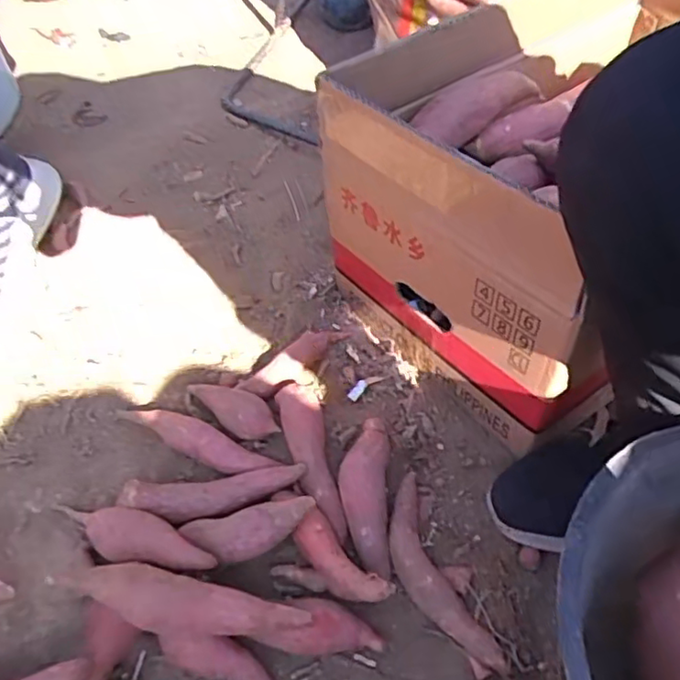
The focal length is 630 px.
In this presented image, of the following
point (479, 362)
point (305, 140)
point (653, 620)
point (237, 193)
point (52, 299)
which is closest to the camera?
point (653, 620)

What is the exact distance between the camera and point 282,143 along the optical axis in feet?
2.860

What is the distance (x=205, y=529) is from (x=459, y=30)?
0.497 meters

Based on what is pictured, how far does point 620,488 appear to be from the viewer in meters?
0.396

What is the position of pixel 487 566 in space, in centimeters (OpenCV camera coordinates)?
(12.1, 18.7, 51.7)

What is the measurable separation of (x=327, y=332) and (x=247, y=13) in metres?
0.676

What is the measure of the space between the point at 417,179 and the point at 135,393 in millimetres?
347

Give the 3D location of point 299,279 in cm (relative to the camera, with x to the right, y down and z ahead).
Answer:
(-4.8, -7.2, 73.8)

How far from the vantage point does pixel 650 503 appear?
0.429 m

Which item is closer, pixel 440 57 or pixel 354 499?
pixel 354 499

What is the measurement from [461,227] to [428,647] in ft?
1.065

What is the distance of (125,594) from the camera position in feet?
1.382

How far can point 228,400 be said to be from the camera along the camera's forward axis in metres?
0.587

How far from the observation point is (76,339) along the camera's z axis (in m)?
0.641

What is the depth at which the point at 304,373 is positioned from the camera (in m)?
0.639

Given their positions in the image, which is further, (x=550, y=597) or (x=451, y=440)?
(x=451, y=440)

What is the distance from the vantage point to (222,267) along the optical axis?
724 mm

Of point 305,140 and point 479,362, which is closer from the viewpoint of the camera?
point 479,362

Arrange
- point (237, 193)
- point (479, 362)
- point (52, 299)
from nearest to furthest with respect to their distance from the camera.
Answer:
1. point (479, 362)
2. point (52, 299)
3. point (237, 193)

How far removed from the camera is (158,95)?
0.888 meters

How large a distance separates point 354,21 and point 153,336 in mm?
793

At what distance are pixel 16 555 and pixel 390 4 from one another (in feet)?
2.416

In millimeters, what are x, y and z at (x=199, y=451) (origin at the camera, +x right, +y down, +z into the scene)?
(-125, 99, 559)
